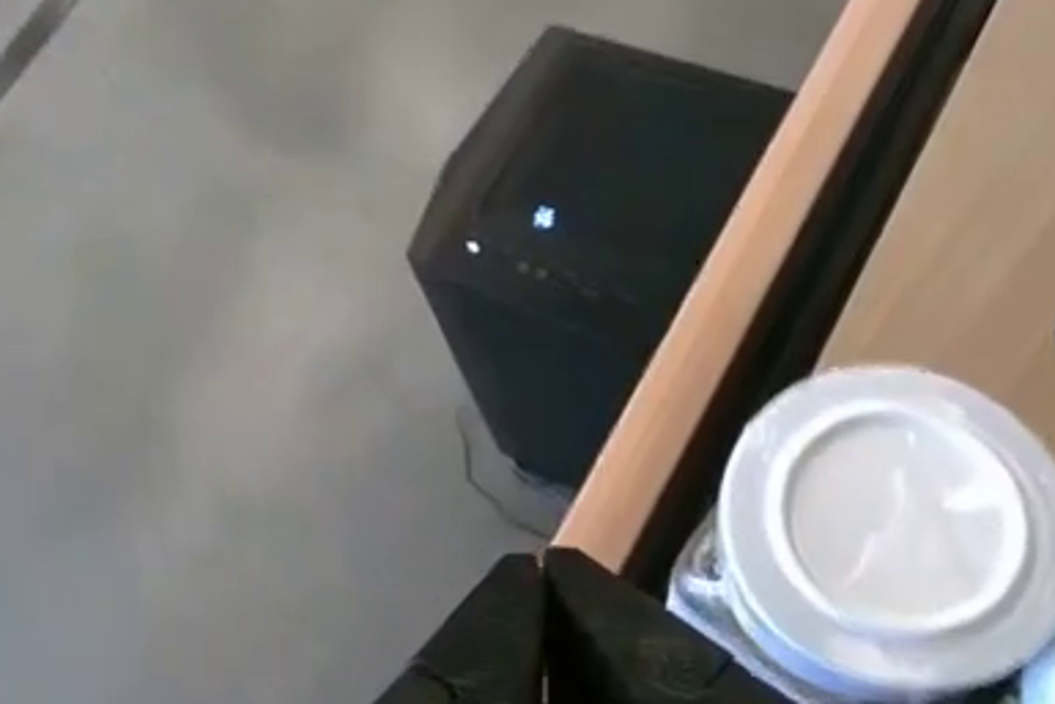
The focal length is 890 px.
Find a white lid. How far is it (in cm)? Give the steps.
Pixel: (897, 508)
Edges: (868, 367), (929, 696)
Size in the image = √((929 − 868)² + (696 − 367)²) = 335 px
Real size ≈ 4.3 cm
Distance from the camera = focal length × real size / size in the image = 890 × 4.3 / 335 = 11.4 cm
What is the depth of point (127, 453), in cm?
124.8
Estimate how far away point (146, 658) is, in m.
1.138
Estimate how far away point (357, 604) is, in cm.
111.1
